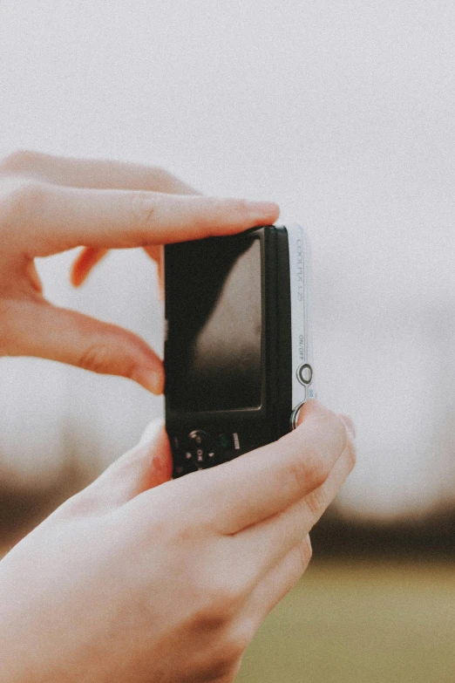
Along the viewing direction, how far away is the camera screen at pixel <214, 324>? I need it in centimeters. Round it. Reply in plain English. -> 33 cm from the camera.
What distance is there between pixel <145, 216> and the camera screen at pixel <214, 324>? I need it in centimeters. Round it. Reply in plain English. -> About 5 cm apart.
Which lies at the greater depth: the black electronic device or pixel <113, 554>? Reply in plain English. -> Looks like the black electronic device.
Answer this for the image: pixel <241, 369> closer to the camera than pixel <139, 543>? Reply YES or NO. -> NO.
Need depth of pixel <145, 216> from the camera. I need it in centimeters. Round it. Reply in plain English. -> I'd estimate 30 cm.
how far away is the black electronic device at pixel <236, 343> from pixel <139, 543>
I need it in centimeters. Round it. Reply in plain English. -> Roughly 10 cm.
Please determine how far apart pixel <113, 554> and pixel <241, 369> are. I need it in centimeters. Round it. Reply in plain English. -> Best guess: 10 cm.
